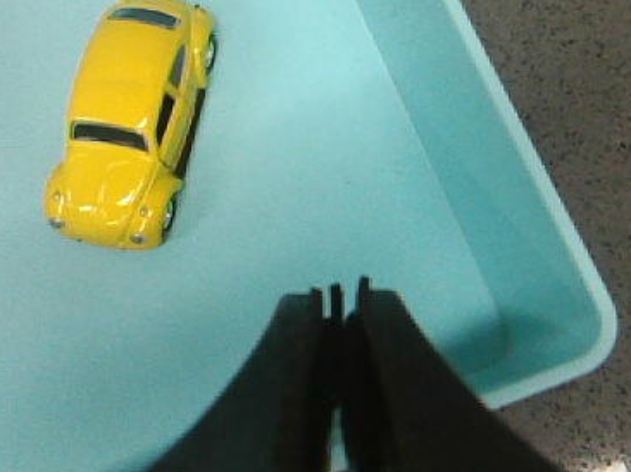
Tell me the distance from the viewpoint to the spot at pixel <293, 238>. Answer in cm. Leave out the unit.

32.9

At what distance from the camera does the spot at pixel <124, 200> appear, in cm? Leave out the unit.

31.1

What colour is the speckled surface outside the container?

It is a dark greyish brown with small specks.

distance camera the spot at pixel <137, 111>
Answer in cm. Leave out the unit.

30.3

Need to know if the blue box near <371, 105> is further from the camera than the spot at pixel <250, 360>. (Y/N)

Y

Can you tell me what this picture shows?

A small yellow toy car sits in a light turquoise tray on a dark speckled surface, with dark gripper fingers reaching in from the bottom.

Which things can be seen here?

A toy car, a tray, a speckled surface and a dark gripper.

